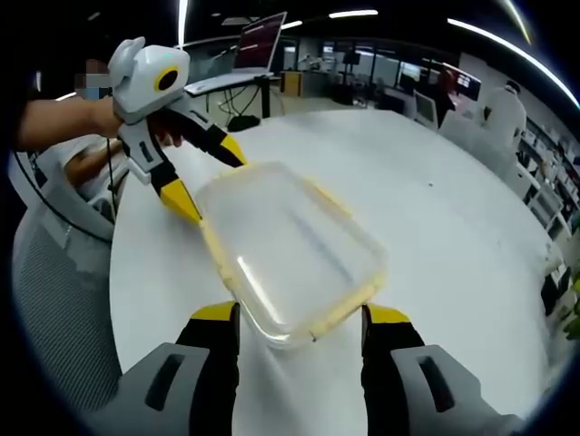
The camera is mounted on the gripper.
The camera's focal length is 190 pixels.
Point (191, 155) appears at a camera distance of 15.3 inches.
Point (400, 202) appears at a camera distance of 10.9 inches.
Point (352, 65) appears at a camera distance of 134.8 inches.
Point (305, 156) appears at a camera distance of 14.5 inches.
Point (364, 202) appears at a camera distance of 10.8 inches.
Point (296, 172) appears at a camera distance of 12.9 inches.
Seen from the camera, point (447, 133) lies at a depth of 24.9 inches.
Point (191, 155) and point (447, 133) sit about 41.7 inches from each other.
